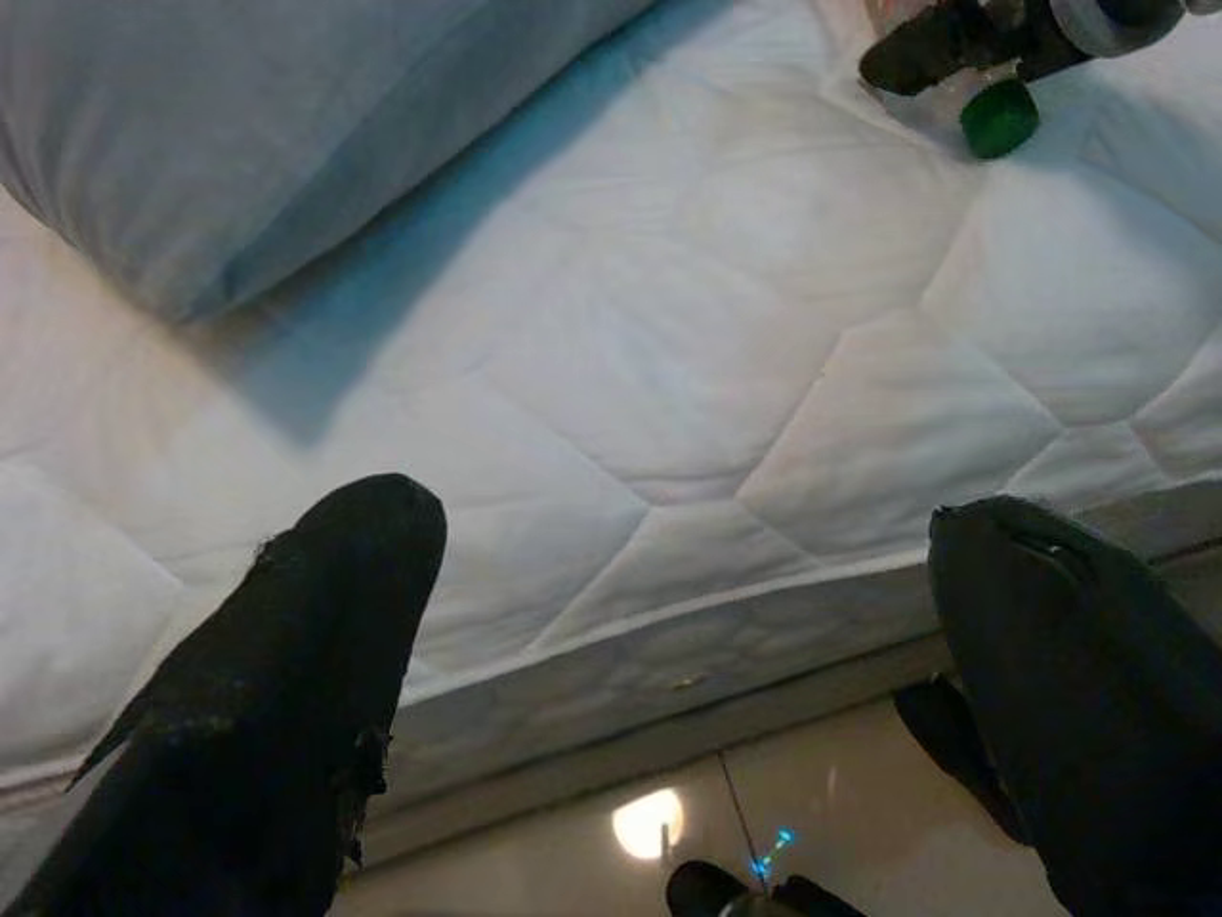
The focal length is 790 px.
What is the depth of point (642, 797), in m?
0.78
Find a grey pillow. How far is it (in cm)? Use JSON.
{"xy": [201, 142], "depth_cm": 23.6}
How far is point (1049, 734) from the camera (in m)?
0.07
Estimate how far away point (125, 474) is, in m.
0.32
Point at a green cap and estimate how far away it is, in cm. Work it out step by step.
Position in the image: (999, 119)
Opposite edges: (982, 90), (1015, 148)
Apparent size = √((1015 − 982)² + (148 − 90)²) = 67 px
Real size ≈ 2.9 cm
Depth = focal length × real size ÷ apparent size = 790 × 2.9 ÷ 67 = 34.2 cm
